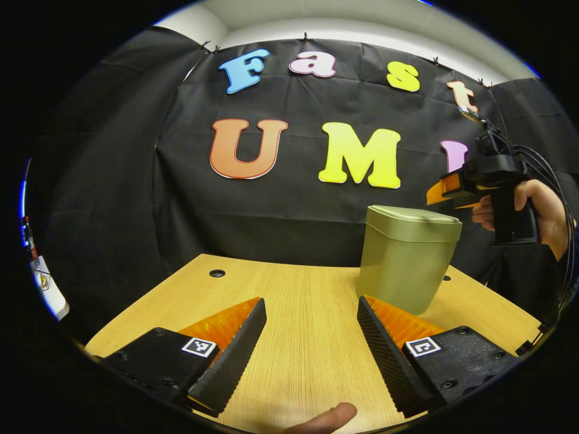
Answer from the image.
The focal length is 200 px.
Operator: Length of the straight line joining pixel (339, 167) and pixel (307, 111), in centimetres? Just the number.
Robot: 30.6
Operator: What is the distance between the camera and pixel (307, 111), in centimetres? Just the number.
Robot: 68.0
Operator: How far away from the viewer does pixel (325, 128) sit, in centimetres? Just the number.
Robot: 68.2
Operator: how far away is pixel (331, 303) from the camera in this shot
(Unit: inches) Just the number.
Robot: 16.8
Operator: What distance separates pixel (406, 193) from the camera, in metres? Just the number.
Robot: 0.670
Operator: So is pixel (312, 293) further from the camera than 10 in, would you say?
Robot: Yes
